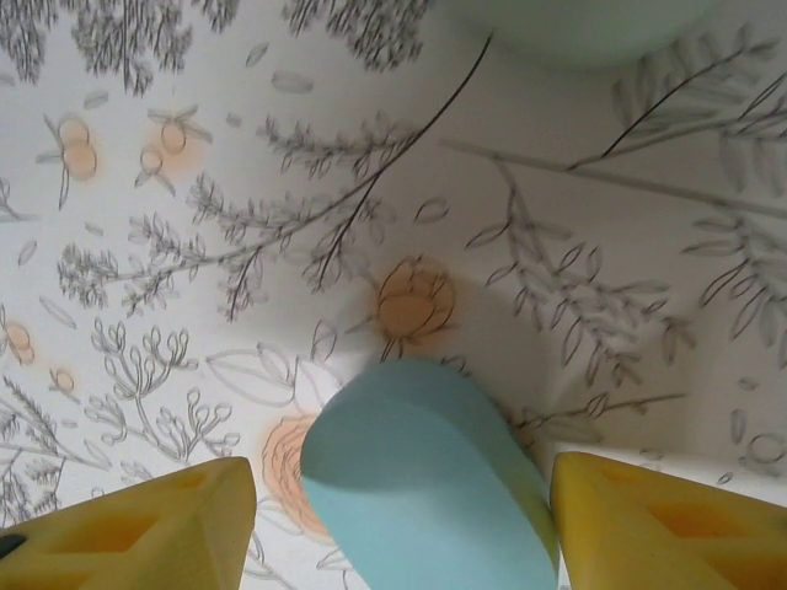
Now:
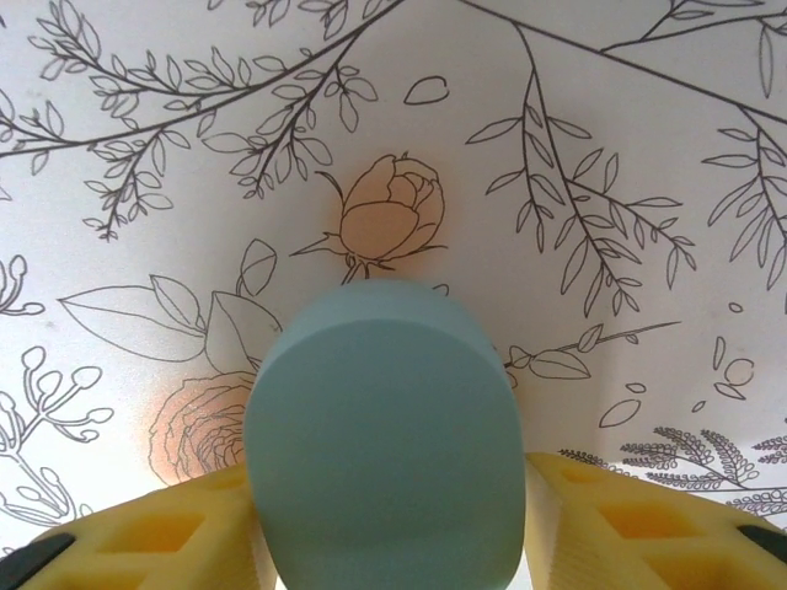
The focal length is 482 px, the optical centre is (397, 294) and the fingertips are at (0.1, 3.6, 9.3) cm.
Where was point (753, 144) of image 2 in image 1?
[733, 234]
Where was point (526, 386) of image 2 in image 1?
[542, 443]
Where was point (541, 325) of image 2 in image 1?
[549, 391]
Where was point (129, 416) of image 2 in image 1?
[249, 441]
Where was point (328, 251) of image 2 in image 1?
[371, 330]
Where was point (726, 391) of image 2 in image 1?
[754, 467]
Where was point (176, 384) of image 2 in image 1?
[277, 421]
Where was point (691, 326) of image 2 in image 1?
[700, 400]
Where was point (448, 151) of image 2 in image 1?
[451, 254]
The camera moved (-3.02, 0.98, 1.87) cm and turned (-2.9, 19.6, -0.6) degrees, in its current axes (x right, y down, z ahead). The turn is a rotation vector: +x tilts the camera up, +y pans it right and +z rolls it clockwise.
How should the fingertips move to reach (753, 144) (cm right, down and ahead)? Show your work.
Match in image 1: (733, 234)
Lens distortion: small
Without the rotation = (733, 234) rotated by (2.9, -19.6, 0.6) degrees = (531, 222)
Shift in x = 531 − 753 = -222 px
Pixels from centre = 531 − 397 = 134 px
Depth = (focal length × move right − pixels from centre × move ahead) / shift = (482 × (-3.02) − 134 × 1.87) / (-222) = (-1455.64 − 250.58) / (-222) = -1706.22 / (-222) = 7.7 cm
Right of the camera = (x − centre x) × depth / focal length = (753 − 397) × 7.7 / 482 = 5.7 cm
Down from the camera = (y − centre y) × depth / focal length = (144 − 294) × 7.7 / 482 = -2.4 cm
From the fingertips = (right, down, depth) − fingertips = (5.7, -2.4, 7.7) − (0.1, 3.6, 9.3) = (5.6, -6.0, -1.6) cm
If I closed now, would that point be between the fingertips? no
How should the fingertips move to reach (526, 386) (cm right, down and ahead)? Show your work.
Match in image 1: (542, 443)
Lens distortion: small
Without the rotation = (542, 443) rotated by (2.9, -19.6, 0.6) degrees = (371, 412)
Shift in x = 371 − 526 = -155 px
Pixels from centre = 371 − 397 = -26 px
Depth = (focal length × move right − pixels from centre × move ahead) / shift = (482 × (-3.02) − (-26) × 1.87) / (-155) = (-1455.64 − (-48.62)) / (-155) = -1407.02 / (-155) = 9.1 cm
Right of the camera = (x − centre x) × depth / focal length = (526 − 397) × 9.1 / 482 = 2.4 cm
Down from the camera = (y − centre y) × depth / focal length = (386 − 294) × 9.1 / 482 = 1.7 cm
From the fingertips = (right, down, depth) − fingertips = (2.4, 1.7, 9.1) − (0.1, 3.6, 9.3) = (2.3, -1.9, -0.2) cm
If I closed now, would that point be between the fingertips? maybe
